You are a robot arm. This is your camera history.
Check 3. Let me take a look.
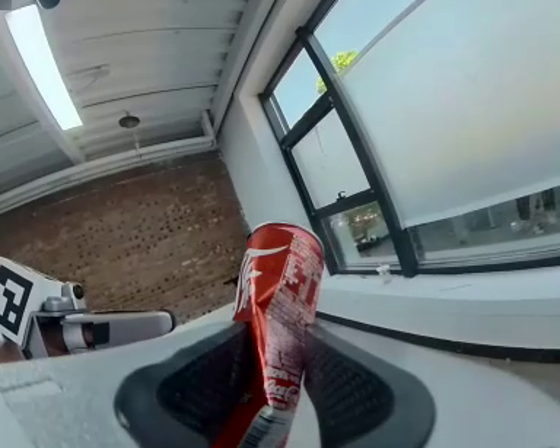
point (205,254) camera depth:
8.9 feet
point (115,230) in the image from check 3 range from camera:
7.5 feet
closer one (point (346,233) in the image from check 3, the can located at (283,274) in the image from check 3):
the can located at (283,274) in the image from check 3
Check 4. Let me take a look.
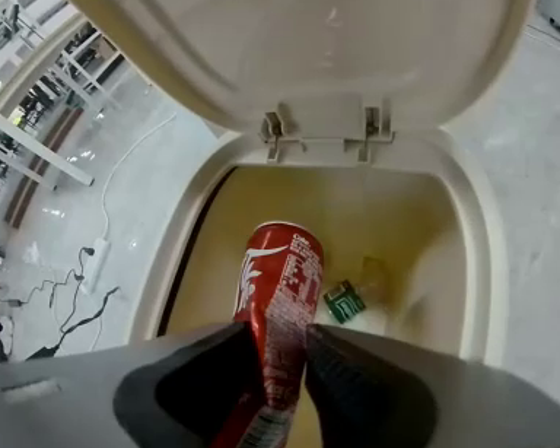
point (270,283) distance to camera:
0.4 feet
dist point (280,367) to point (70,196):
6.1 feet
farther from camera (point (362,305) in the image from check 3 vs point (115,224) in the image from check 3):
point (115,224) in the image from check 3
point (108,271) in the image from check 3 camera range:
7.1 feet
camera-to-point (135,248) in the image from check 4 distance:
2.4 feet
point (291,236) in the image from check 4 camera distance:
0.4 feet
